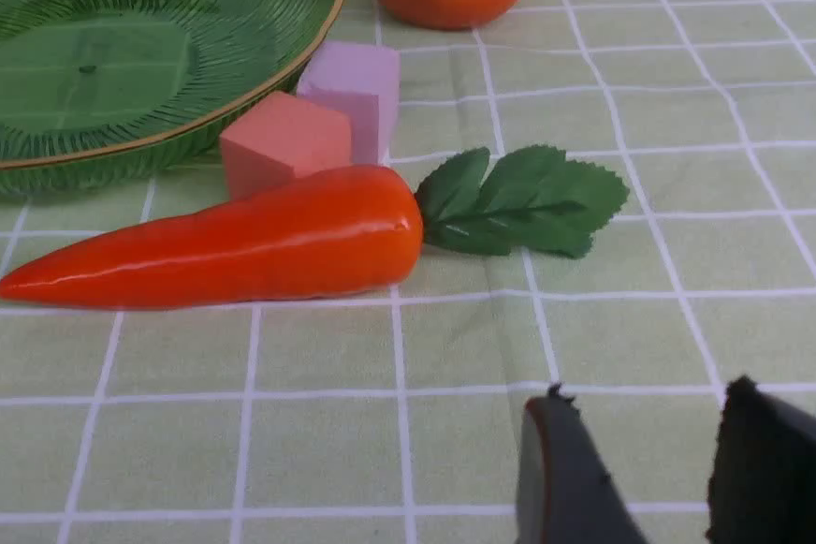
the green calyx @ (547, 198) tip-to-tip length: 66mm
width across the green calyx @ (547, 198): 32mm
